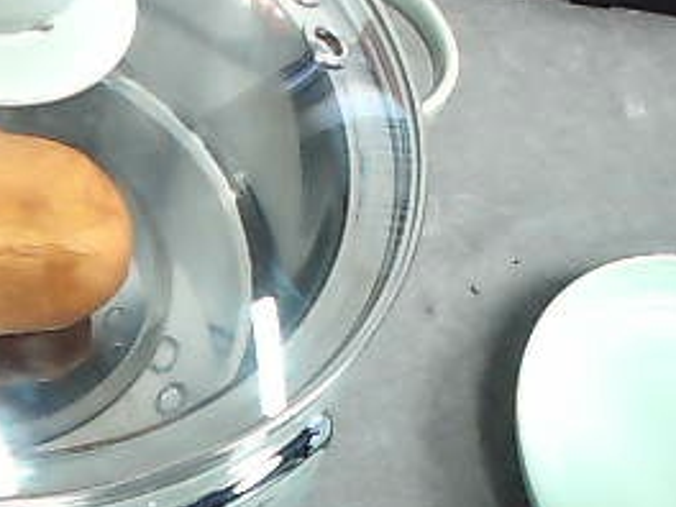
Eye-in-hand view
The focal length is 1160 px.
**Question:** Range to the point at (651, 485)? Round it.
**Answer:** The depth is 46 cm.

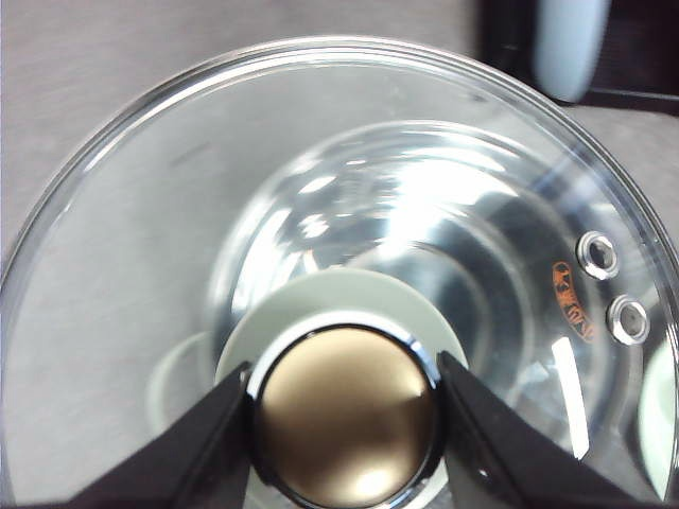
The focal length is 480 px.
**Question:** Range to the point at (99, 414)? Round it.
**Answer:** The depth is 37 cm.

